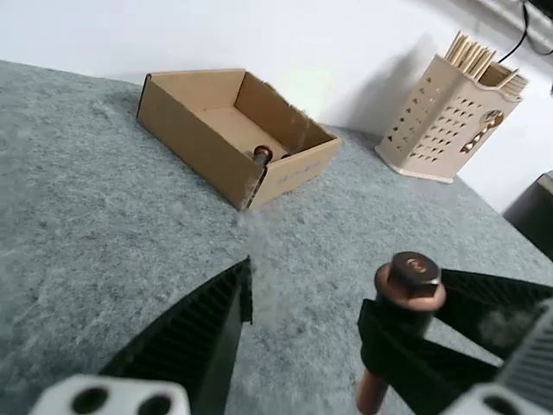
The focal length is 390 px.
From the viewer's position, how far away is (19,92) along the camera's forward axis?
0.309m

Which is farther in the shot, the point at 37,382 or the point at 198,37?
the point at 198,37

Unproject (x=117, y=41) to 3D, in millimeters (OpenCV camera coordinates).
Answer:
(-160, -166, 394)

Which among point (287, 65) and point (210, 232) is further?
point (287, 65)

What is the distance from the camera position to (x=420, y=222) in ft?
1.332

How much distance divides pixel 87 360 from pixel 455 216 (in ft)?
1.296

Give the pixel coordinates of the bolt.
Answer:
(408,278)

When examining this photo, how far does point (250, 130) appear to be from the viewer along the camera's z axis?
1.379 feet

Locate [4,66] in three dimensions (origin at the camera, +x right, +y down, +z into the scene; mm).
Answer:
(-228, -117, 325)

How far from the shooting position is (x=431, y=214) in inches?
16.80

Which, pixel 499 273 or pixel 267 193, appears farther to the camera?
pixel 499 273

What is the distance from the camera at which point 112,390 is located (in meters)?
0.071

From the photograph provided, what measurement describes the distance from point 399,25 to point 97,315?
46.1 centimetres

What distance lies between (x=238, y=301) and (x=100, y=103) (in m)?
0.291

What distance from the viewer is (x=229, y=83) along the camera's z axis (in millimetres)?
436

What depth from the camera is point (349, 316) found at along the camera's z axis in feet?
0.898

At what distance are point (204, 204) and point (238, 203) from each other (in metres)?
0.027

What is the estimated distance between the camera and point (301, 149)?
42.4 cm
